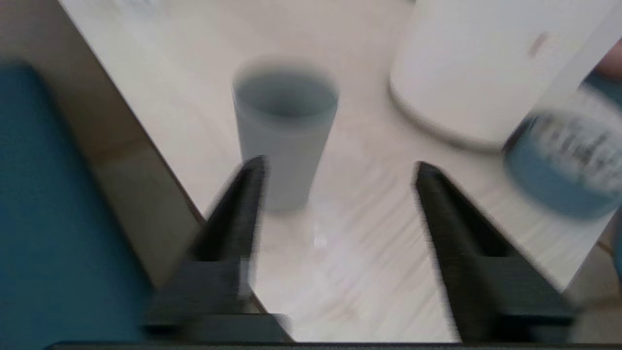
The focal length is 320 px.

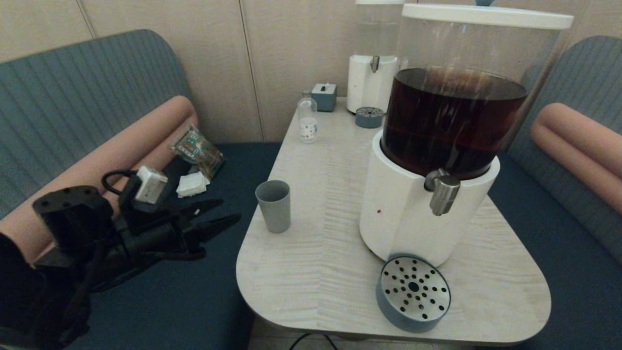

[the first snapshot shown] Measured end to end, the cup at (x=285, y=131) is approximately 0.120m.
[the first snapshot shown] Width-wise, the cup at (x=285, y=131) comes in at 0.067m.
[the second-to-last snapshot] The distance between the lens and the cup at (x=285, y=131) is 0.205m.
